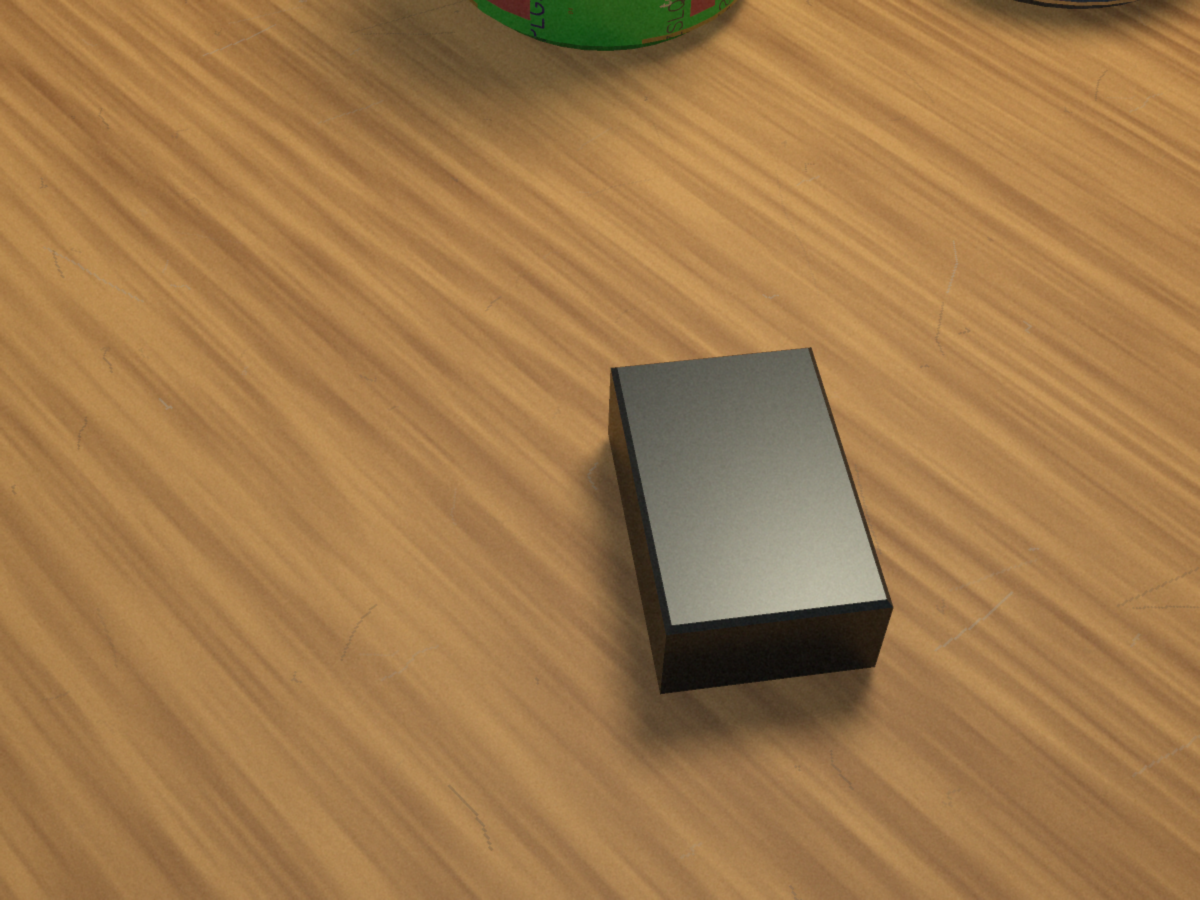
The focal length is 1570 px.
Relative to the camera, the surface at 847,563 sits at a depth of 26.6 cm.
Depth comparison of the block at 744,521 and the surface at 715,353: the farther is the surface at 715,353.
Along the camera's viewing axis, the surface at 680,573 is 26.4 cm out.
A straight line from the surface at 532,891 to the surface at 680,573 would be 5.7 cm long.
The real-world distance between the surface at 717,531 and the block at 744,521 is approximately 0.5 cm.
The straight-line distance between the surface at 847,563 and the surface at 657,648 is 3.6 cm.
